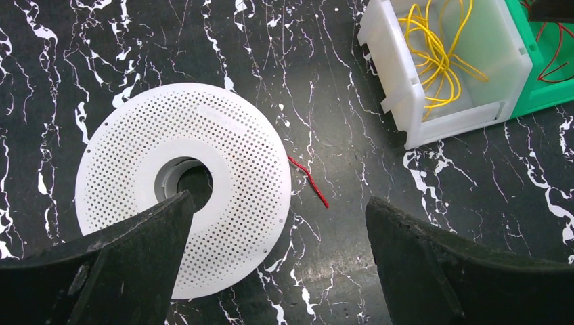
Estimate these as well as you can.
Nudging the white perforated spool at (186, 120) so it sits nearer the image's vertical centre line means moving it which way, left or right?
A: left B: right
B
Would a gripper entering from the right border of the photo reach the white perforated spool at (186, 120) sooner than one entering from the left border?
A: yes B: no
B
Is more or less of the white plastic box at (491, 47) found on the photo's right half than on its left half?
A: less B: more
B
